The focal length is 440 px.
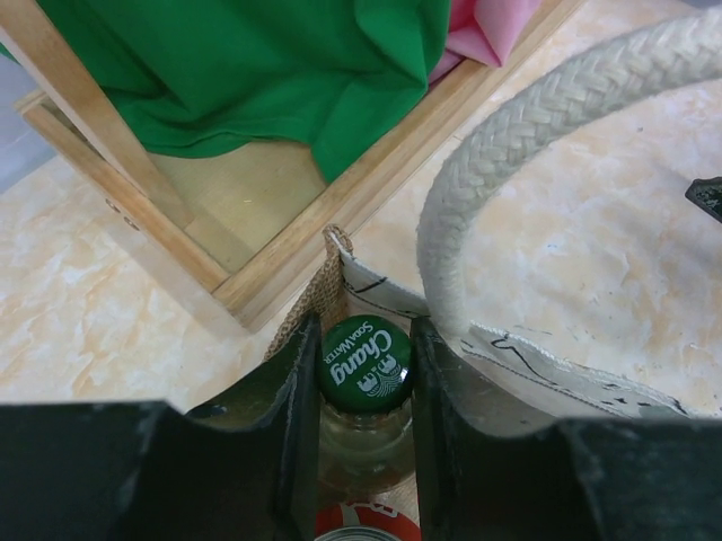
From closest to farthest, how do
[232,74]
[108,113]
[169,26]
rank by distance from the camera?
1. [108,113]
2. [169,26]
3. [232,74]

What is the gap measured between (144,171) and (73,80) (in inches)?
2.66

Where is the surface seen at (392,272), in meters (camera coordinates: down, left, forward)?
(0.001, -0.018, 0.308)

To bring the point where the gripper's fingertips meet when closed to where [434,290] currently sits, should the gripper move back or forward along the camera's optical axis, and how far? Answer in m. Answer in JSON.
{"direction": "back", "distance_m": 0.050}

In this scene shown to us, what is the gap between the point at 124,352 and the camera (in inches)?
11.31

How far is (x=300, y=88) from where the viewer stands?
1.076 feet

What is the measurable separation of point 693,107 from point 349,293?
379 mm

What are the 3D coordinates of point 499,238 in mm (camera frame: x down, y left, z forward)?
(-24, -95, 317)

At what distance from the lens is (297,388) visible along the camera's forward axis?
0.089 metres

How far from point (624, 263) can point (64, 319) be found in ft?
1.278

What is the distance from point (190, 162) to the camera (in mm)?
342

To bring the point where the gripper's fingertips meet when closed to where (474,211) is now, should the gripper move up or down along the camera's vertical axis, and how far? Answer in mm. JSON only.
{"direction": "up", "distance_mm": 29}

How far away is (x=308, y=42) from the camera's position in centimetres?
28.1

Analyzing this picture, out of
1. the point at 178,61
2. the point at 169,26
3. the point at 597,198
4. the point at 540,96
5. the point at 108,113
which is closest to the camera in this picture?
the point at 540,96

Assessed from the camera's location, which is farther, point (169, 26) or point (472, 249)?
point (472, 249)

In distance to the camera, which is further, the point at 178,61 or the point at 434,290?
the point at 178,61

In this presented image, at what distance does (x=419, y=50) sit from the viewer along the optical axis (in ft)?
0.879

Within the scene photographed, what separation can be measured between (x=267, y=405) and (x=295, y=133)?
0.284m

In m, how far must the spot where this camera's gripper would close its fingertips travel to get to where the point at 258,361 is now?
0.156

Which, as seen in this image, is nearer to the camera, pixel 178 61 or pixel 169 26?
pixel 169 26

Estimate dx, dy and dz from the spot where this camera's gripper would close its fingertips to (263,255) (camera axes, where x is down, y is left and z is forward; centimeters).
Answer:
(-2.8, 6.1, 10.6)

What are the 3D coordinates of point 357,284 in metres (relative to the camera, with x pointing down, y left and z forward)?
(0.005, 0.003, 0.149)

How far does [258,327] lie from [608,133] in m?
0.313

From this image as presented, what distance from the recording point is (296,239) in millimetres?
260

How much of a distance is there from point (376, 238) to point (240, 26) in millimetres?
162

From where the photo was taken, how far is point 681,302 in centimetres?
29.5

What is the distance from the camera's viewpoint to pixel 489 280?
0.304 meters
